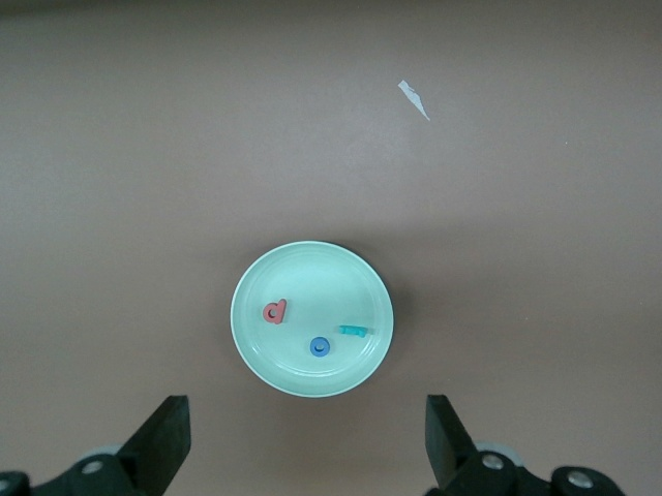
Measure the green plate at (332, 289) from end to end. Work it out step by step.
True size ~ 19.6 cm
Endpoints: (231, 318), (392, 318)
Apparent size = 392 - 231 = 161 px
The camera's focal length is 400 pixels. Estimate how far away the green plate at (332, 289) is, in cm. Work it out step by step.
Depth = focal length * true size / apparent size = 400 * 19.6 / 161 = 48.7 cm
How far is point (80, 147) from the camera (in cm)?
49.1
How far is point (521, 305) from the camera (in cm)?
49.1
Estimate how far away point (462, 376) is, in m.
0.510
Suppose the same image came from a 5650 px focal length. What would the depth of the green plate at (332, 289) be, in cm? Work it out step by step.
Depth = focal length * true size / apparent size = 5650 * 19.6 / 161 = 687.8 cm
